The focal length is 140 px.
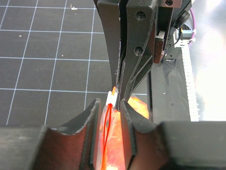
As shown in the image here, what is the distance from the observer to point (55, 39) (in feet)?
1.528

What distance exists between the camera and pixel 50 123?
38.7cm

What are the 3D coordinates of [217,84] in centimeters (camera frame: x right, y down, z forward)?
(31.6, -0.5, 41.7)

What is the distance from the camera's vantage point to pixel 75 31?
476 mm

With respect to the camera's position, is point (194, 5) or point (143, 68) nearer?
point (143, 68)

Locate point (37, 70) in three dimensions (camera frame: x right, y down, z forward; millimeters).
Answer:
(-240, -49, 434)

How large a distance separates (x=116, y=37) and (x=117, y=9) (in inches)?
0.99

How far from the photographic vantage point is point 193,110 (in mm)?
392

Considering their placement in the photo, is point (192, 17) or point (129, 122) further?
point (192, 17)

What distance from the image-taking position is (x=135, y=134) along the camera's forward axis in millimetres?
61

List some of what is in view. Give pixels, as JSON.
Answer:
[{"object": "red-orange zipper", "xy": [107, 131]}]

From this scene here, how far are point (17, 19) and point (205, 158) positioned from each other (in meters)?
0.638

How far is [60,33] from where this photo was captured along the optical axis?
47.3 centimetres

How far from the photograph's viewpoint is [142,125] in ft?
0.260

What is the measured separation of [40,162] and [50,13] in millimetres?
585

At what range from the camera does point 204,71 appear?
42.9 cm

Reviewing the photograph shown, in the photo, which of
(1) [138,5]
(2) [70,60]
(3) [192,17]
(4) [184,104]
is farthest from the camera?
(3) [192,17]

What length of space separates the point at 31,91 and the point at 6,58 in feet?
0.485
